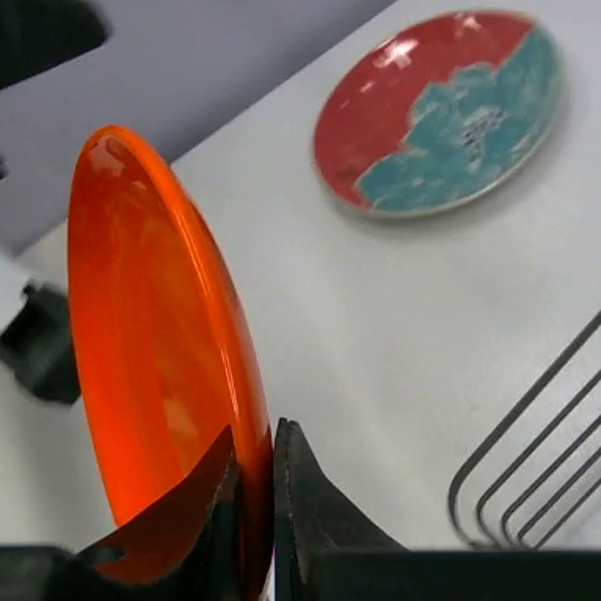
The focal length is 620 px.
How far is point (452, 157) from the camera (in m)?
0.497
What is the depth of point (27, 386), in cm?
44.9
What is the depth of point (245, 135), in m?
0.649
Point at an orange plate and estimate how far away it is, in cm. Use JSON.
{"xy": [163, 346], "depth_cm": 20.3}
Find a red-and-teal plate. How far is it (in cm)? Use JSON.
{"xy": [443, 110], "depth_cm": 52.1}
